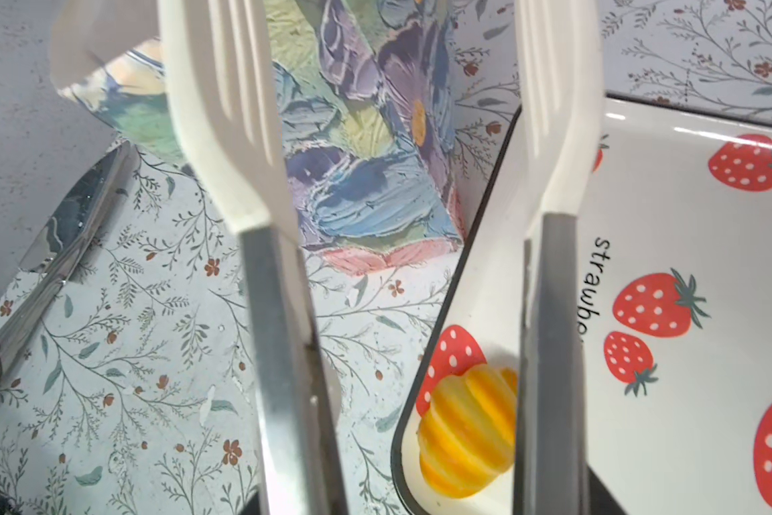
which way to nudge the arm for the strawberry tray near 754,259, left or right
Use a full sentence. From the hand's current position, the strawberry tray near 754,259 is to the right.
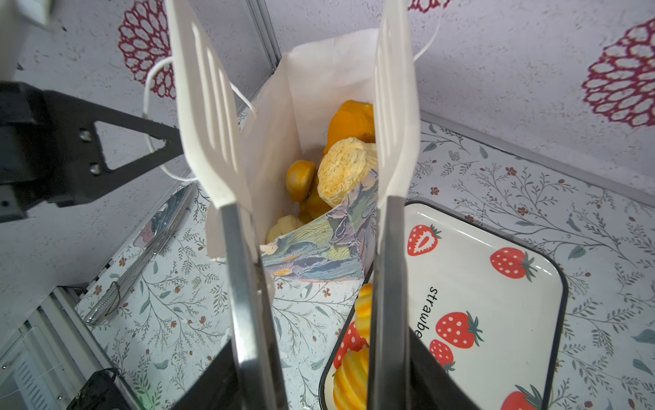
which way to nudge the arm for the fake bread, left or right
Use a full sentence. From the hand's current position, the fake bread is to the right.
